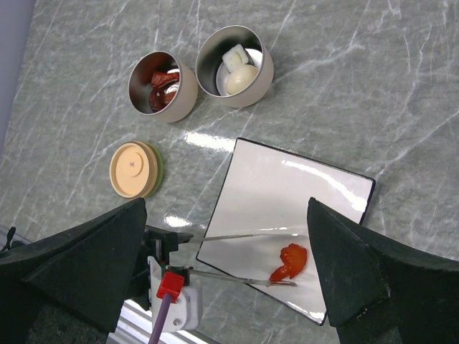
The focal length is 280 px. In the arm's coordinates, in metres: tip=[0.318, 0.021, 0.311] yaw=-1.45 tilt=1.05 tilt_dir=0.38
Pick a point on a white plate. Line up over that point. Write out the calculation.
White plate: pixel (270, 184)
Where the gripper would land: (316, 203)
Error right in the picture: about -0.067 m
Error up in the picture: about 0.030 m
Picture right, in the arm's axes = (cos(yaw), sin(yaw)) = (cos(-1.45), sin(-1.45)) = (0.121, -0.993)
Picture up, in the arm's axes = (-sin(yaw), cos(yaw)) = (0.993, 0.121)
Move = error right * picture right + error up * picture up = -0.067 * (0.121, -0.993) + 0.030 * (0.993, 0.121) = (0.022, 0.070) m
Goal = tip + move = (0.318, 0.021) + (0.022, 0.070) = (0.340, 0.091) m
Distance to move = sqrt(0.022^2 + 0.070^2) = 0.073 m
Lined up to begin with (within 0.02 m)? 0.073 >= 0.02, so no
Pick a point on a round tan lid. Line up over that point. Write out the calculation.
Round tan lid: pixel (133, 165)
Where the gripper would land: (316, 203)
Error right in the picture: about -0.332 m
Error up in the picture: about 0.073 m
Picture right, in the arm's axes = (cos(yaw), sin(yaw)) = (cos(-1.45), sin(-1.45)) = (0.121, -0.993)
Picture up, in the arm's axes = (-sin(yaw), cos(yaw)) = (0.993, 0.121)
Move = error right * picture right + error up * picture up = -0.332 * (0.121, -0.993) + 0.073 * (0.993, 0.121) = (0.032, 0.339) m
Goal = tip + move = (0.318, 0.021) + (0.032, 0.339) = (0.350, 0.360) m
Distance to move = sqrt(0.032^2 + 0.339^2) = 0.341 m
Lined up to begin with (within 0.02 m)? 0.341 >= 0.02, so no
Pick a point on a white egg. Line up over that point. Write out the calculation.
White egg: pixel (239, 79)
Where the gripper would land: (316, 203)
Error right in the picture: about -0.103 m
Error up in the picture: about 0.195 m
Picture right, in the arm's axes = (cos(yaw), sin(yaw)) = (cos(-1.45), sin(-1.45)) = (0.121, -0.993)
Picture up, in the arm's axes = (-sin(yaw), cos(yaw)) = (0.993, 0.121)
Move = error right * picture right + error up * picture up = -0.103 * (0.121, -0.993) + 0.195 * (0.993, 0.121) = (0.181, 0.126) m
Goal = tip + move = (0.318, 0.021) + (0.181, 0.126) = (0.499, 0.147) m
Distance to move = sqrt(0.181^2 + 0.126^2) = 0.221 m
Lined up to begin with (within 0.02 m)? 0.221 >= 0.02, so no
